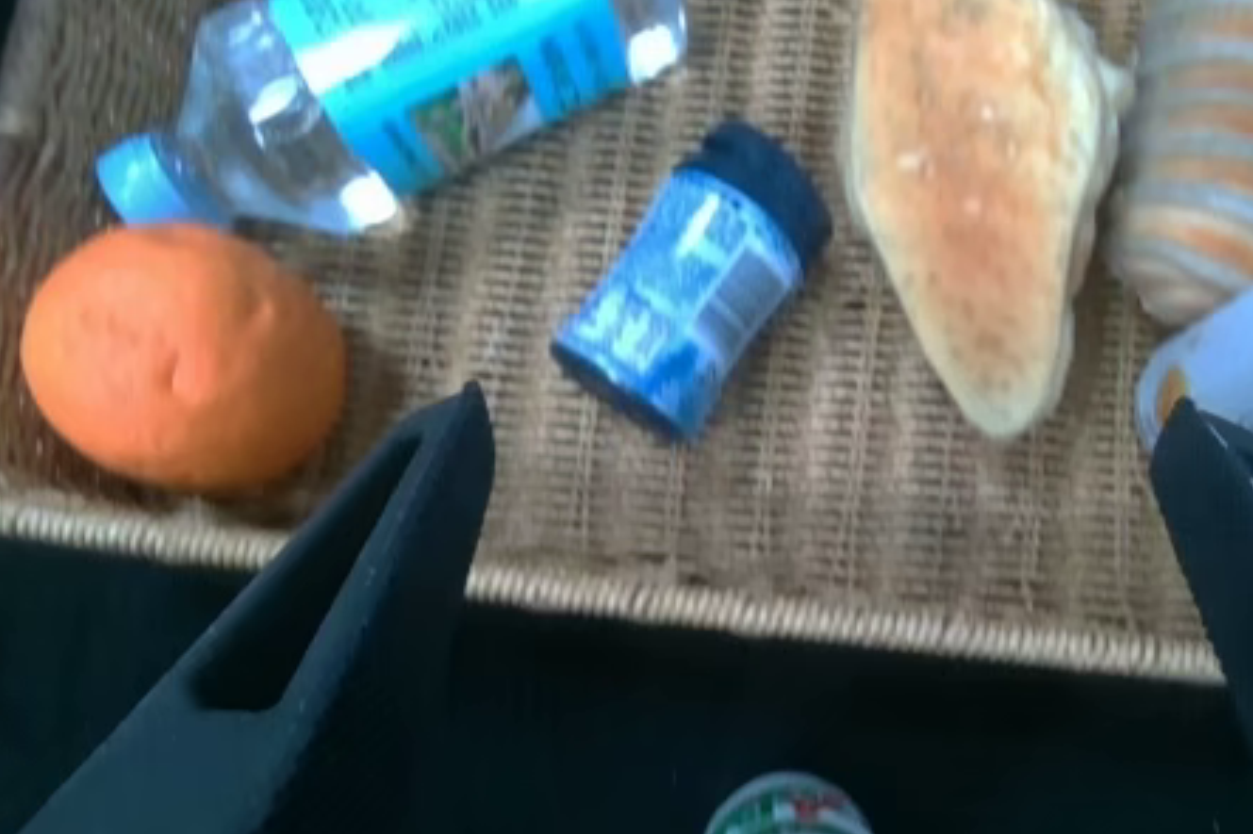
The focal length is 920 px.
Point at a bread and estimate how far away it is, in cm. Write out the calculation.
Position in the image: (991, 94)
Edges: (847, 173), (1096, 207)
Apparent span = √((1096 − 847)² + (207 − 173)²) = 251 px
Actual span ≈ 7.0 cm
Distance from the camera = focal length × actual span / apparent span = 920 × 7.0 / 251 = 25.7 cm
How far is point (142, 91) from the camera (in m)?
0.281
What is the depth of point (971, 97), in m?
0.251
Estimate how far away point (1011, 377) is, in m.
0.253
